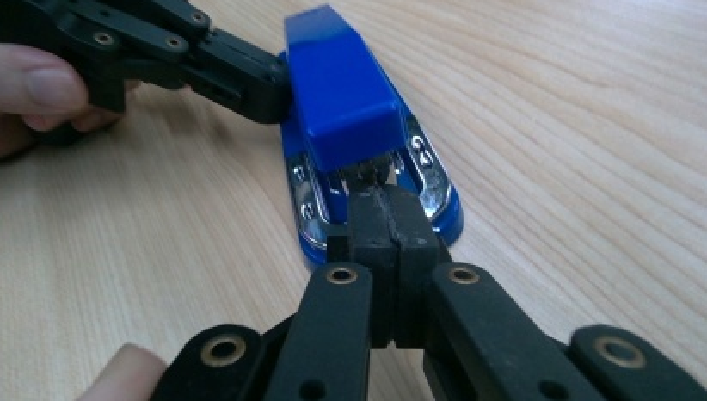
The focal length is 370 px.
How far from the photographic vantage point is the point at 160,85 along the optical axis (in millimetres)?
143

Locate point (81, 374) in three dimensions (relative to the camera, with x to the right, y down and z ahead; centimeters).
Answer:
(-9.4, 6.0, 12.7)

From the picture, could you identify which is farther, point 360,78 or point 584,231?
point 584,231

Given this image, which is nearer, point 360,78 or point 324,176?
point 360,78

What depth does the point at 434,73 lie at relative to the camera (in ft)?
0.592

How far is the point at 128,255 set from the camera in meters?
0.153

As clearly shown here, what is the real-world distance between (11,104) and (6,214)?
0.089 m

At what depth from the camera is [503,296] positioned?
6.6 cm

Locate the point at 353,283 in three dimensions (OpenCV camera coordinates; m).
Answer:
(0.000, 0.015, 0.070)

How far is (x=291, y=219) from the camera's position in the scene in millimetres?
148

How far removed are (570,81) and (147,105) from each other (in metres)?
0.220

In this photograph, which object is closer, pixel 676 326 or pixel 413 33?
pixel 676 326

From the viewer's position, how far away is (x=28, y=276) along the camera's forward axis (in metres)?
0.157

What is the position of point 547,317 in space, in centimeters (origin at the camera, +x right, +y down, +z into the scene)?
(5.6, 3.4, 10.9)

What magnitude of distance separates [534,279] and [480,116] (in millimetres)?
74

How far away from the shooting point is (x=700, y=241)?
0.368ft

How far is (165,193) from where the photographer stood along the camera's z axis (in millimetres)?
170

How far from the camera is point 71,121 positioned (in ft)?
0.619

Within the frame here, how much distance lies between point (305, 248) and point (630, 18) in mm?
185

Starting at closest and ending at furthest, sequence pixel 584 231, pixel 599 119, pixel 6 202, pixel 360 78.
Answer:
1. pixel 360 78
2. pixel 584 231
3. pixel 599 119
4. pixel 6 202

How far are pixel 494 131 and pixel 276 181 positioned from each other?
9.3cm

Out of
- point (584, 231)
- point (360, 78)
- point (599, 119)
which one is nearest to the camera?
point (360, 78)

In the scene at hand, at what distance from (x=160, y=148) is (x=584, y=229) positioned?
19.0 cm
